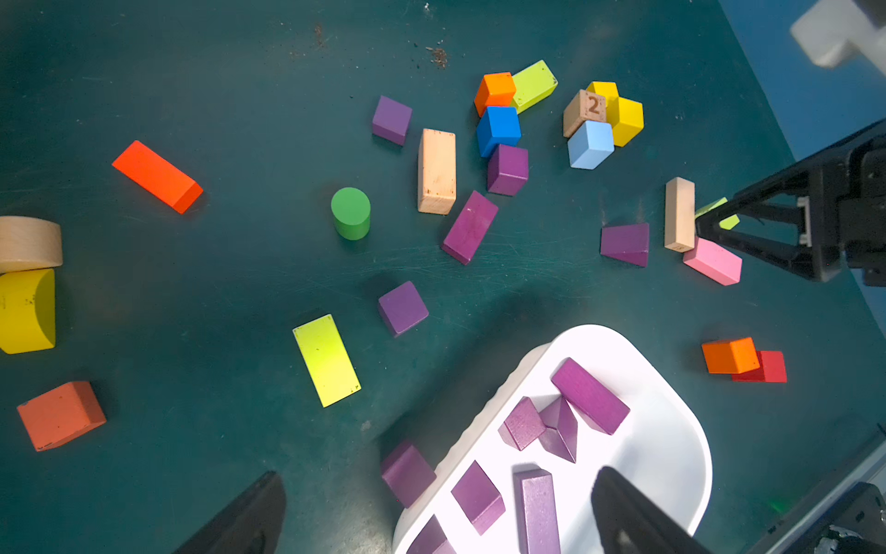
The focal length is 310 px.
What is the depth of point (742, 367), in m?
0.305
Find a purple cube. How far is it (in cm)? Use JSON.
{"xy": [392, 116], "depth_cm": 27.4}
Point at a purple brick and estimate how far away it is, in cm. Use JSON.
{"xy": [465, 235], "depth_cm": 27.4}
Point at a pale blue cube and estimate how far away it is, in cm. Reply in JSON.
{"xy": [592, 145], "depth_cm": 30.2}
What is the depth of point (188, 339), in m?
0.227
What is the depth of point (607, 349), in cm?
25.0
